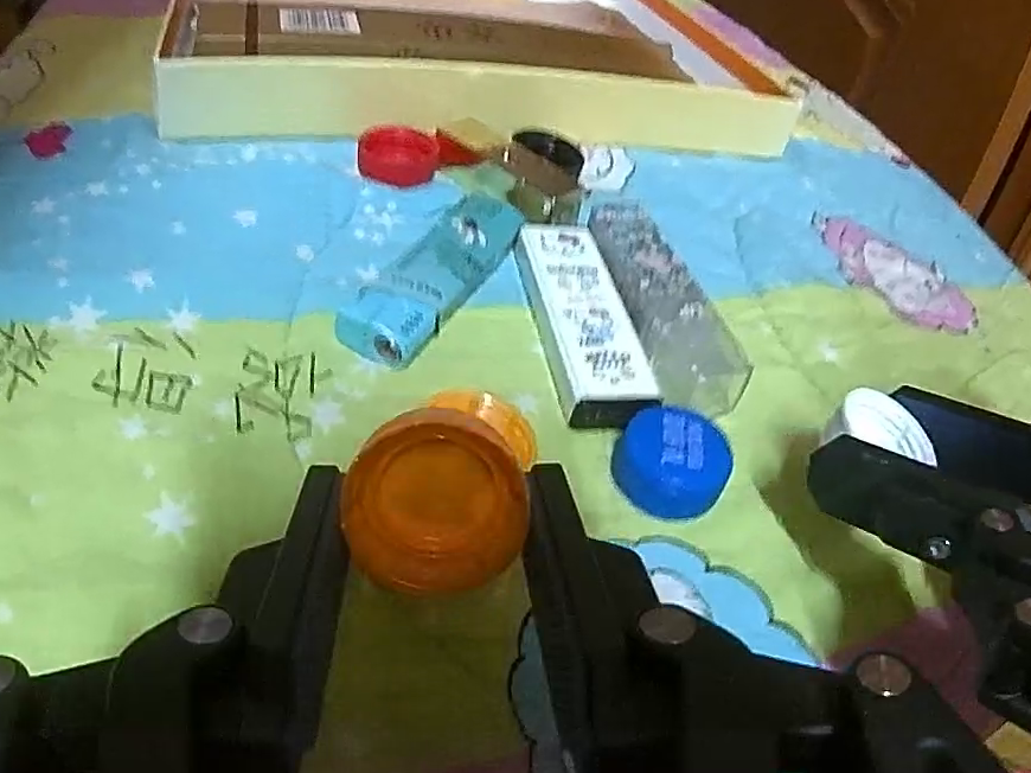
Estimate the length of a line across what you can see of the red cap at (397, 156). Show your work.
Physical span ≈ 2.9 cm
Edges: (358, 156), (439, 156)
Span in the image = 439 - 358 = 81 px
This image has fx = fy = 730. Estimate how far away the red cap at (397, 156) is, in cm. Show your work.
Distance = focal length × physical span / span in the image = 730 × 2.9 / 81 = 26.1 cm
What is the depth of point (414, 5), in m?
0.418
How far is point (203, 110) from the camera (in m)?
0.258
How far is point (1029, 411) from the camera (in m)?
0.214
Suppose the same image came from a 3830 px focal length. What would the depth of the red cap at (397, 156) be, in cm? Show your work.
Distance = focal length × physical span / span in the image = 3830 × 2.9 / 81 = 137.1 cm
